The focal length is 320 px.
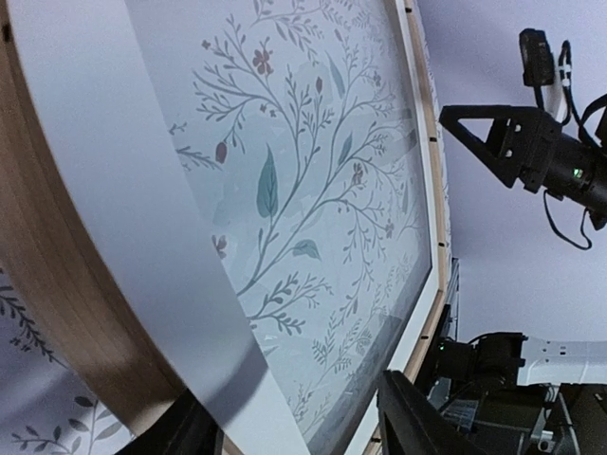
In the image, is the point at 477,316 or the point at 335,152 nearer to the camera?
the point at 335,152

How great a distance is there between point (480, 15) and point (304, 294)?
1.545 feet

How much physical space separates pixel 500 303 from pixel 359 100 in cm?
59.8

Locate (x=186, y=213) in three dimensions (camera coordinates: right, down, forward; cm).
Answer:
(-2.6, -0.2, 7.0)

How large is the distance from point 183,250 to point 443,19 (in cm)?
50.7

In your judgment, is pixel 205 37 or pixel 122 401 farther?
pixel 205 37

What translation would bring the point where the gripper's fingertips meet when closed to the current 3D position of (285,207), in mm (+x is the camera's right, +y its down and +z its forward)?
(-8, -59, 62)

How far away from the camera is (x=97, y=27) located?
48mm

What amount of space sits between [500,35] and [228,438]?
540 millimetres

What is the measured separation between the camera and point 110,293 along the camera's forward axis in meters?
0.067

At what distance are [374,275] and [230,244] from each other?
150 millimetres

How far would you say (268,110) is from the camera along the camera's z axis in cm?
14.3

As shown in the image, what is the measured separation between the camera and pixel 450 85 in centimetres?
43.5

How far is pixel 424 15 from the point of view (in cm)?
39.6

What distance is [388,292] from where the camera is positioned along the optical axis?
0.278 meters

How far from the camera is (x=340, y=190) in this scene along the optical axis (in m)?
0.199

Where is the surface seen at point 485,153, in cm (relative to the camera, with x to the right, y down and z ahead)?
(14.5, -5.5, 22.1)

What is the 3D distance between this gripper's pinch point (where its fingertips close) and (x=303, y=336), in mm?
82

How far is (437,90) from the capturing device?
1.472 feet

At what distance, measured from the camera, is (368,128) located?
228 millimetres

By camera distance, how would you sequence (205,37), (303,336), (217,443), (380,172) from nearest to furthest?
(217,443), (205,37), (303,336), (380,172)

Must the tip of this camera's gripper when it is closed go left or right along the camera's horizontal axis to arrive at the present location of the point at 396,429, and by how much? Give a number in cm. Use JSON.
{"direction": "right", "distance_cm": 2.7}

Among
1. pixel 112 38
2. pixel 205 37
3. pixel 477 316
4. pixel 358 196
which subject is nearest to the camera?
pixel 112 38

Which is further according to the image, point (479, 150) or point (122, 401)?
point (479, 150)

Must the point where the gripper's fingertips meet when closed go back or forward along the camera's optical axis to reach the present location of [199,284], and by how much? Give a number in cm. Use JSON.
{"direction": "back", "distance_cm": 2.0}

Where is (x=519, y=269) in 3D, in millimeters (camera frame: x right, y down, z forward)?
(426, 91, 528)

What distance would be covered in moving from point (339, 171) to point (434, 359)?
1.322ft
